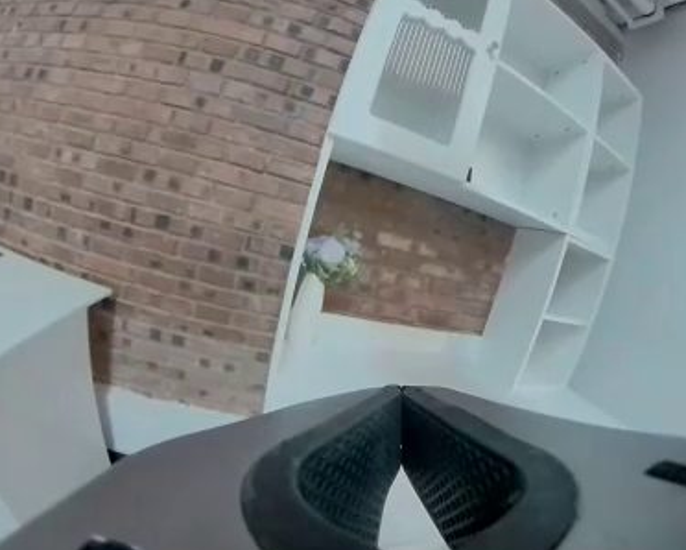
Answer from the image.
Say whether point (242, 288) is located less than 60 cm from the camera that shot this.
No.

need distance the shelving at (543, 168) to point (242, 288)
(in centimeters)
Around 101.2 cm, point to point.

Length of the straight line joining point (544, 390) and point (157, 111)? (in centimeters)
I'd say 144.9 cm.

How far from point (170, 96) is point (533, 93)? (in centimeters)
It's about 97.2 cm.

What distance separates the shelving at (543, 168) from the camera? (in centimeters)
Depth: 70.7 cm.

